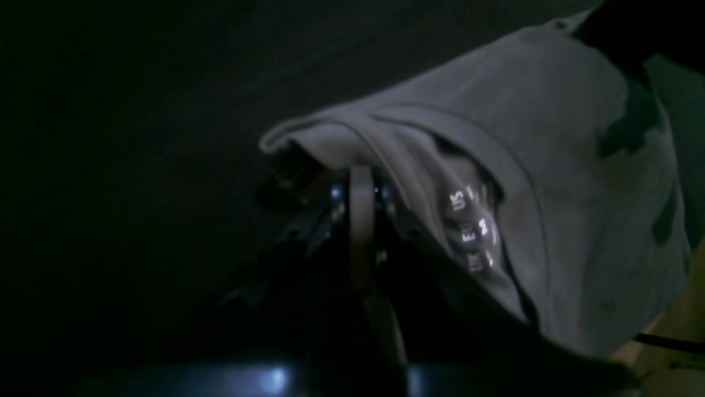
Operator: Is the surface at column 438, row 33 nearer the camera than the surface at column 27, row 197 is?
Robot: no
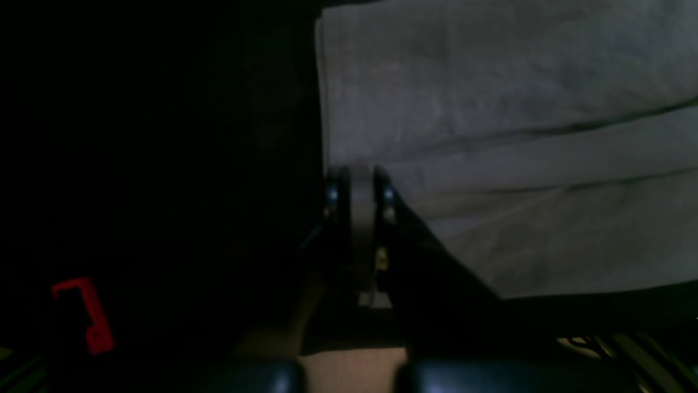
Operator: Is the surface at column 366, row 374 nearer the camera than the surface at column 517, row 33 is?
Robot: no
